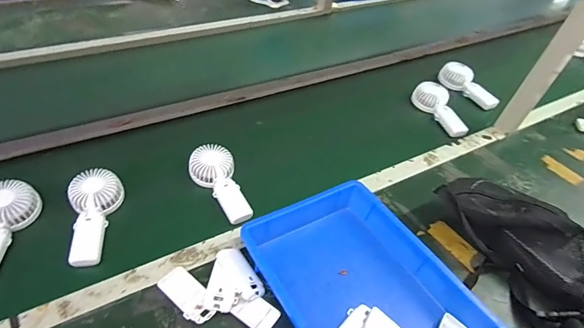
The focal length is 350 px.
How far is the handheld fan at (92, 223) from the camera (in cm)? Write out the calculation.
Edges: (95, 168), (96, 265)
Real size ~ 16.7 cm
Size in pixels = sqrt((96 - 95)**2 + (265 - 168)**2) = 97 px
Distance = focal length * real size / size in pixels = 350 * 16.7 / 97 = 60.3 cm
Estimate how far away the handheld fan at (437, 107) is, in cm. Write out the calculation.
Edges: (417, 85), (468, 130)
Real size ~ 17.6 cm
Size in pixels = sqrt((468 - 417)**2 + (130 - 85)**2) = 68 px
Distance = focal length * real size / size in pixels = 350 * 17.6 / 68 = 90.6 cm
